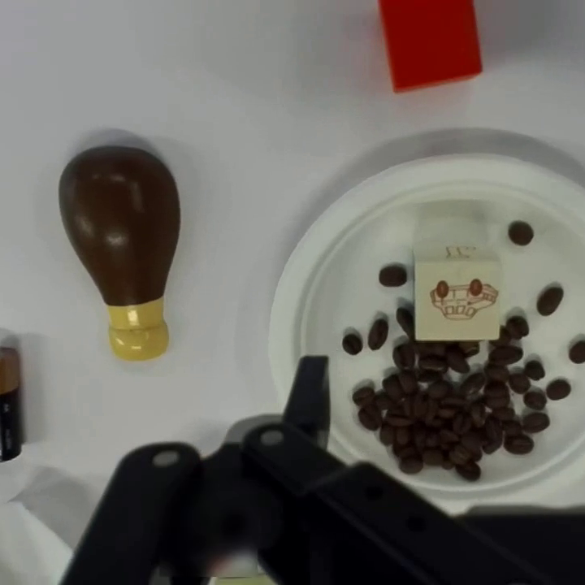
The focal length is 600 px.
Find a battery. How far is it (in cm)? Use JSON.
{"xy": [1, 405], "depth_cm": 24.8}
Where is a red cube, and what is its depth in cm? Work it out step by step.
Pixel: (430, 45)
Edges: (385, 47), (478, 33)
Apparent size = √((478 − 385)² + (47 − 33)²) = 94 px
Physical size ≈ 2.9 cm
Depth = focal length × physical size / apparent size = 600 × 2.9 / 94 = 18.5 cm
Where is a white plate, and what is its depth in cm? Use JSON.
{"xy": [299, 309], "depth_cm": 23.5}
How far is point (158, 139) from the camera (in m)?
0.23
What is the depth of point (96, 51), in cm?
21.8
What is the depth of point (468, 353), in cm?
23.9
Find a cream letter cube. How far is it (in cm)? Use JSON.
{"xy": [458, 299], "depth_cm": 20.7}
